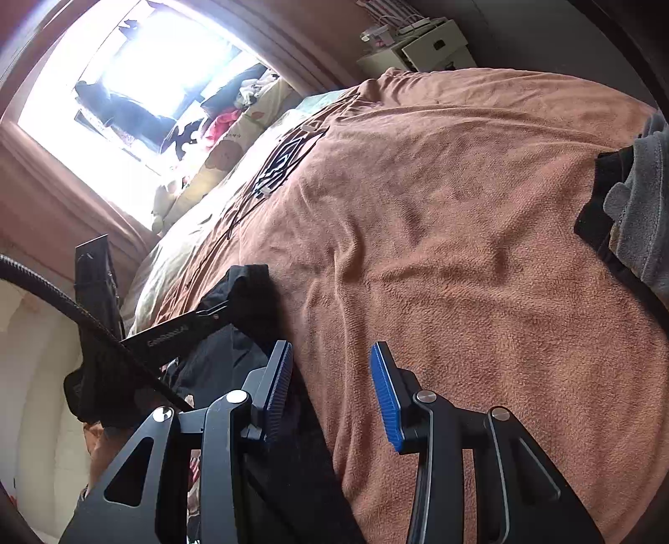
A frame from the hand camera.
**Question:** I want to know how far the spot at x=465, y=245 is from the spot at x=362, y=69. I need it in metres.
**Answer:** 1.368

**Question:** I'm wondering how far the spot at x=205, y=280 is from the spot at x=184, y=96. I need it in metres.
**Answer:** 2.063

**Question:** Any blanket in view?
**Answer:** yes

